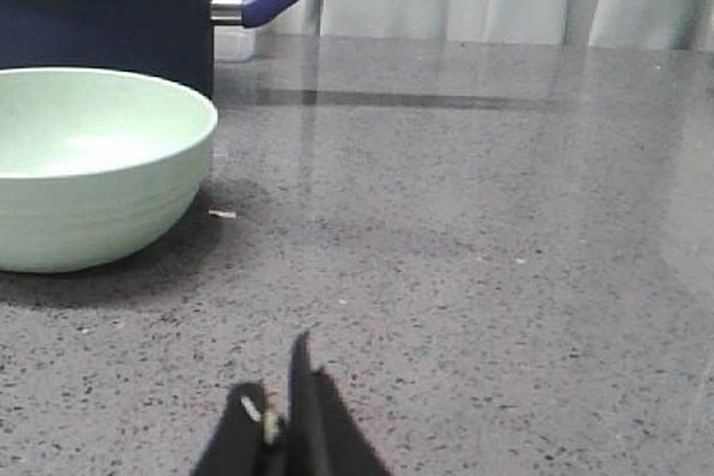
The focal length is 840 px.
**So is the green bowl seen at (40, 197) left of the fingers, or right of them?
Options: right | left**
left

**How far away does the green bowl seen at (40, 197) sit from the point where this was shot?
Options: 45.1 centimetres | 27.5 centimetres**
27.5 centimetres

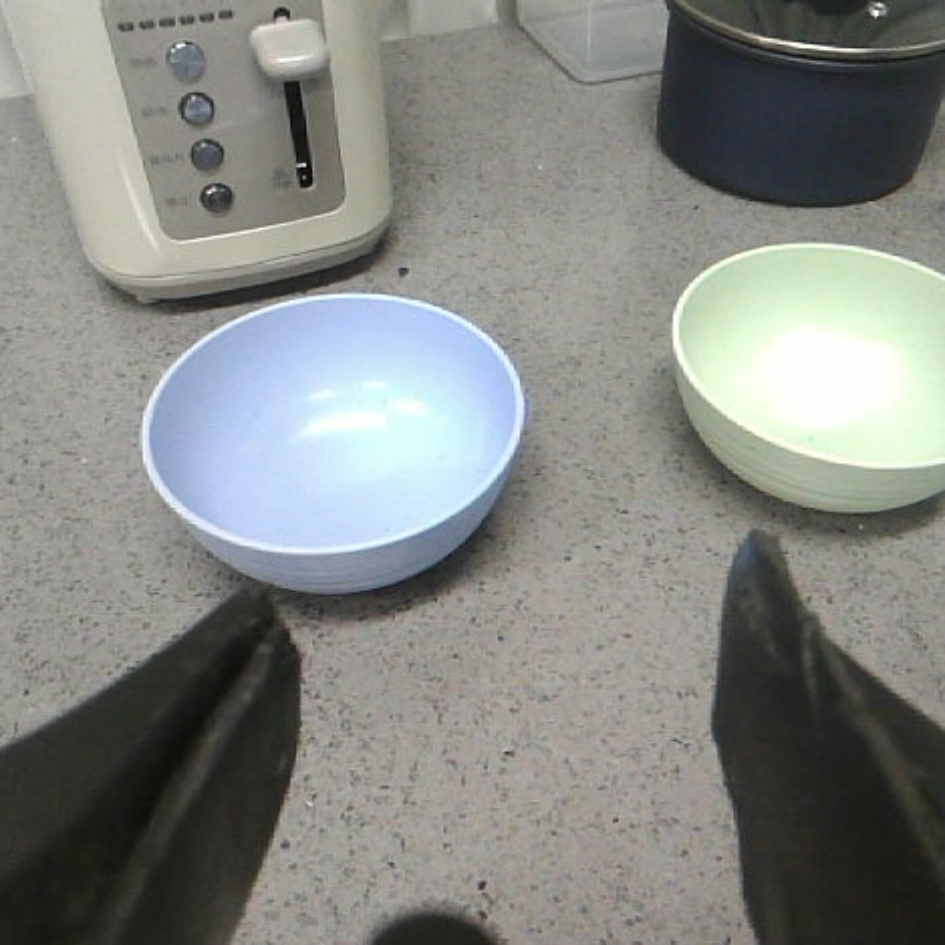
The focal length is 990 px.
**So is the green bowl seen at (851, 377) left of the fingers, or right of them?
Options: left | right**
right

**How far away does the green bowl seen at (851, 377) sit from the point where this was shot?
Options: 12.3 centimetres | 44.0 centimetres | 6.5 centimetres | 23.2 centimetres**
44.0 centimetres

